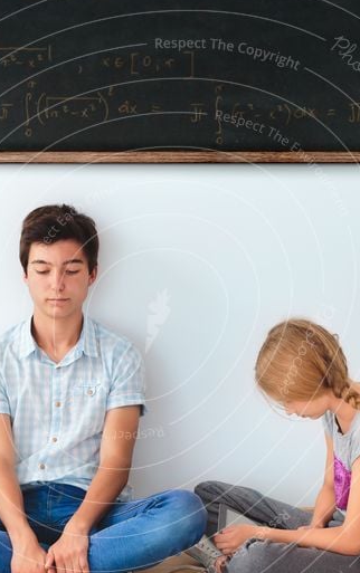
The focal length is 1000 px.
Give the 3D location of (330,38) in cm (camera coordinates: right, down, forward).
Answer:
(37, -60, 248)

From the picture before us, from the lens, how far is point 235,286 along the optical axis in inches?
99.9

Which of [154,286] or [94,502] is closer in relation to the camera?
[94,502]

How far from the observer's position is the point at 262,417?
2579 millimetres

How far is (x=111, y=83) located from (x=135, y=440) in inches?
35.0

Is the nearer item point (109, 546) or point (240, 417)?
point (109, 546)

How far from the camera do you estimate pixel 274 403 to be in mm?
2564

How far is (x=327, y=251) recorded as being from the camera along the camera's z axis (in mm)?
2546

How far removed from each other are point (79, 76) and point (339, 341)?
925 mm

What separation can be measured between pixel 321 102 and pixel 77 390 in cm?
92

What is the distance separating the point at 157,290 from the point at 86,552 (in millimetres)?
740

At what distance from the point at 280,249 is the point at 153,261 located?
32 cm

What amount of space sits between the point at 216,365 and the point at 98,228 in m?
0.46

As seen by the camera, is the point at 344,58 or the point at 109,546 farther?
the point at 344,58

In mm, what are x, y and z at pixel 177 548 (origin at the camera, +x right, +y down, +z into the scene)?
(-6, 553, 2066)

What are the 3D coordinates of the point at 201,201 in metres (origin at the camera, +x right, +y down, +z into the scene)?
(0.05, -0.21, 2.51)

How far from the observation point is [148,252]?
8.27 feet

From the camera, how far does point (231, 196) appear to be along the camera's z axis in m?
2.51

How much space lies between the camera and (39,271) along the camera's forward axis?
2.31 metres

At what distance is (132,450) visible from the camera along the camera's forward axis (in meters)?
2.31

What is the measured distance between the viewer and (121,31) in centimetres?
243
